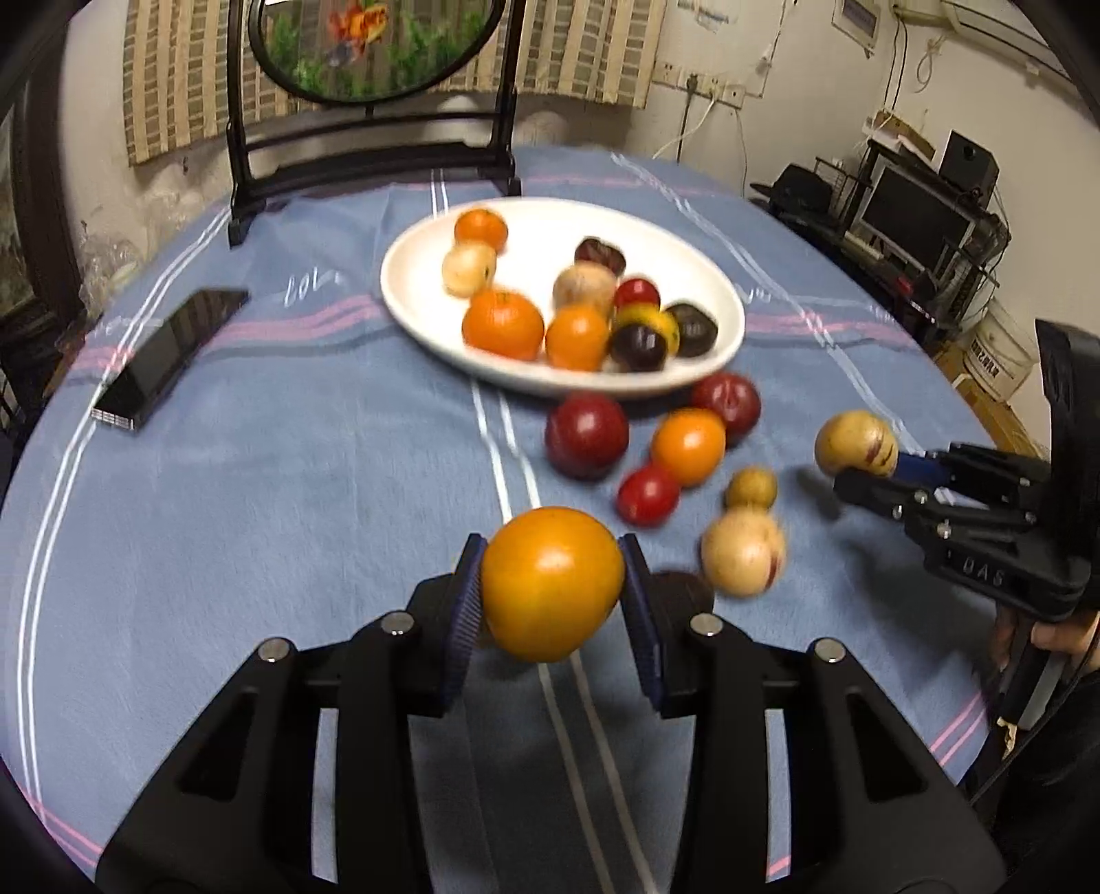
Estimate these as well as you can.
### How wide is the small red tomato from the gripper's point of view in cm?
about 3.0 cm

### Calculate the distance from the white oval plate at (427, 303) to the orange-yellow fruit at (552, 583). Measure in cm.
about 22.8 cm

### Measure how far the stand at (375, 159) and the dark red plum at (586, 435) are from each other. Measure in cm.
about 46.6 cm

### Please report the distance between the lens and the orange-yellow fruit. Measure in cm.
about 9.1 cm

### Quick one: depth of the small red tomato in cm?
about 17.4 cm

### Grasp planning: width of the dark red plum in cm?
about 3.7 cm

